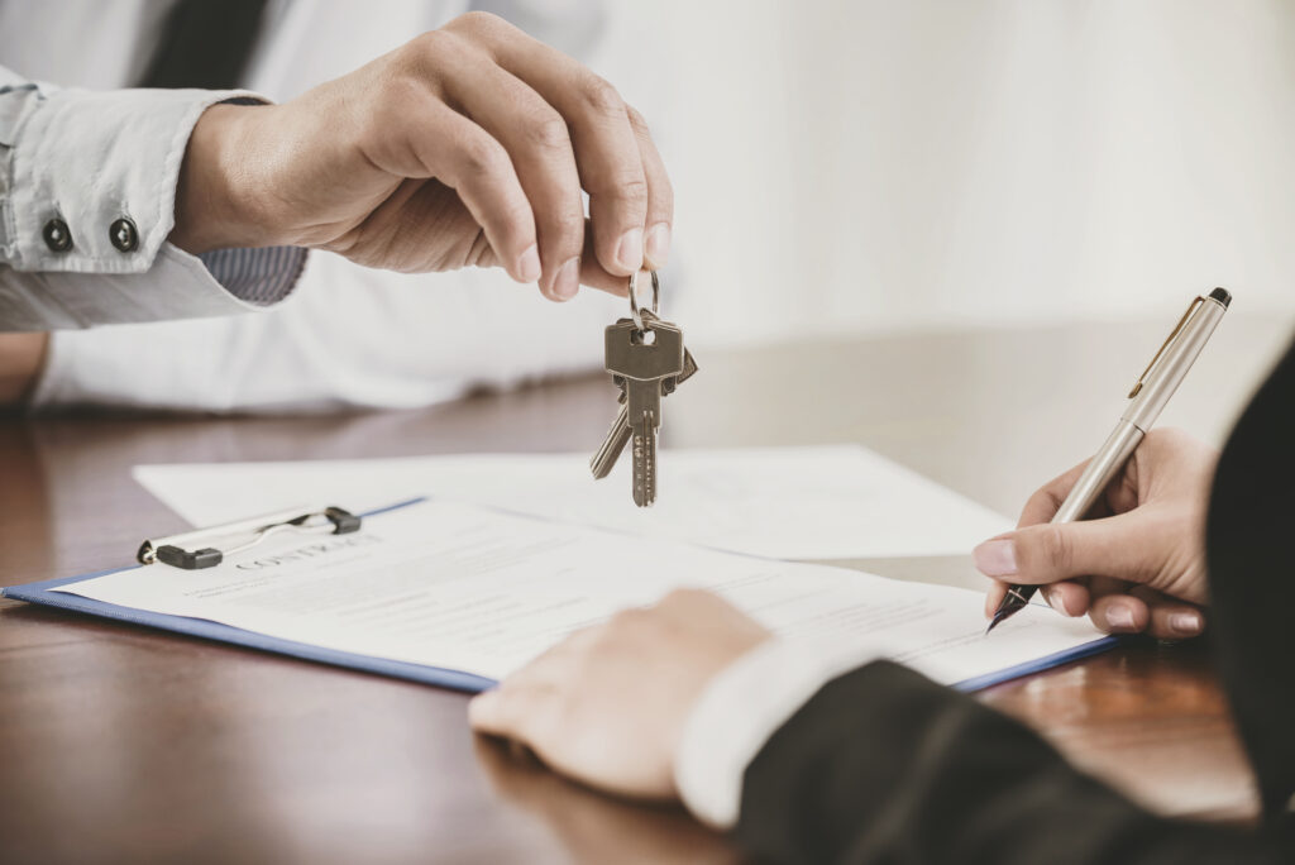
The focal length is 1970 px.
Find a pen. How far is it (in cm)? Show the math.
Pixel: (1133, 421)
Edge pixels: (988, 631), (1222, 288)
Size in the image = √((1222 - 988)² + (631 - 288)²) = 415 px
Real size ≈ 14.0 cm
Distance = focal length · real size / size in the image = 1970 · 14.0 / 415 = 66.5 cm
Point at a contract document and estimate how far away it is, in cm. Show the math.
Pixel: (541, 601)
Edge pixels: (5, 593), (1109, 640)
Size in the image = √((1109 - 5)² + (640 - 593)²) = 1105 px
Real size ≈ 36.8 cm
Distance = focal length · real size / size in the image = 1970 · 36.8 / 1105 = 65.6 cm
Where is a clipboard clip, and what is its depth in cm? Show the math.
Pixel: (244, 529)
Edge pixels: (135, 557), (355, 516)
Size in the image = √((355 - 135)² + (557 - 516)²) = 224 px
Real size ≈ 8.2 cm
Distance = focal length · real size / size in the image = 1970 · 8.2 / 224 = 72.1 cm
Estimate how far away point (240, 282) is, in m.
0.93
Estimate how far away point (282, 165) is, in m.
0.80
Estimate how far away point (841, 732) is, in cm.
46.8
